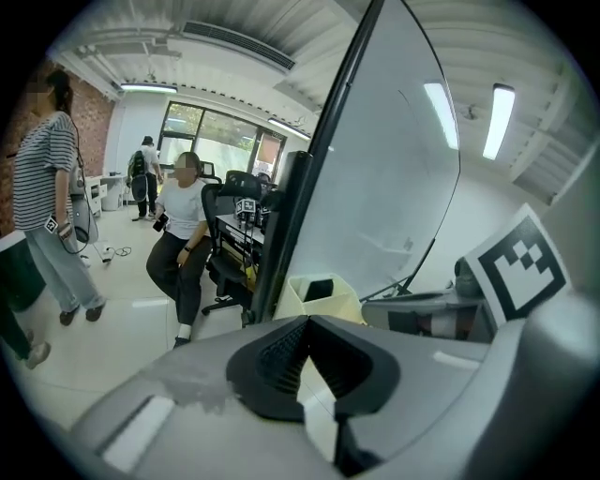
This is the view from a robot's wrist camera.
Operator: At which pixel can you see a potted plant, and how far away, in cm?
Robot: This image doesn't seem to have a potted plant in it.
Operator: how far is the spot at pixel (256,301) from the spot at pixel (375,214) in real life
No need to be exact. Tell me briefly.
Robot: It's about 29 cm.
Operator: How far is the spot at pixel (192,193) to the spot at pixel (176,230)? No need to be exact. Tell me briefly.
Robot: They're about 33 cm apart.
